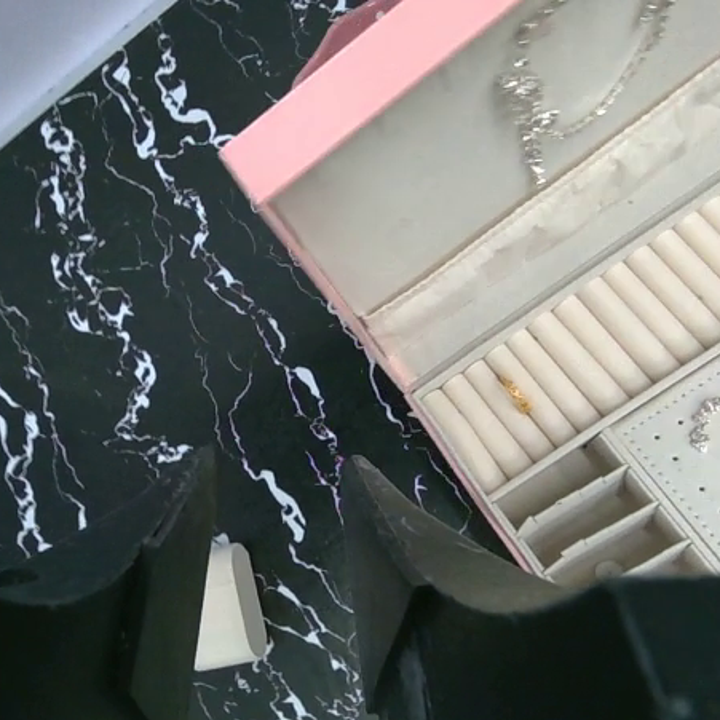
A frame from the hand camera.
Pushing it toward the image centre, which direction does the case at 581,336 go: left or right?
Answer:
left
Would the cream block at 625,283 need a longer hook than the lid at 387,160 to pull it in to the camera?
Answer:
yes
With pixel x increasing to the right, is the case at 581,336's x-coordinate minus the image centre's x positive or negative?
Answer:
positive
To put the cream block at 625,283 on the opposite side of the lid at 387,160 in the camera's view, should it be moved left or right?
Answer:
left
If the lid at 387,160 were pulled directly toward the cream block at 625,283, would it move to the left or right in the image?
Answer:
right
